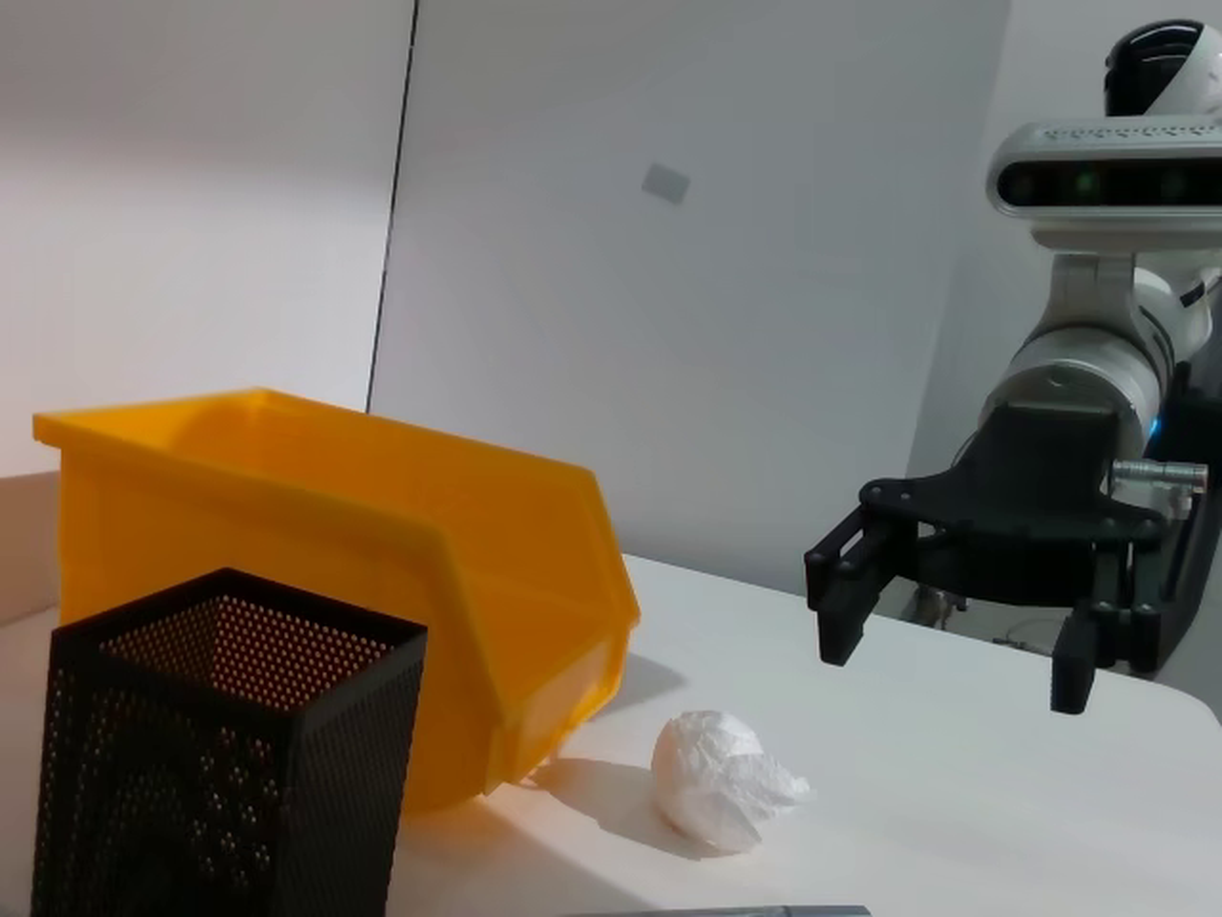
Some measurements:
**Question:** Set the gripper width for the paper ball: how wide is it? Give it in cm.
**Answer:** 5.2

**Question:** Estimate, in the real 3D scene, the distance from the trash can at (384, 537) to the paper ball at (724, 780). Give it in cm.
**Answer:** 16.0

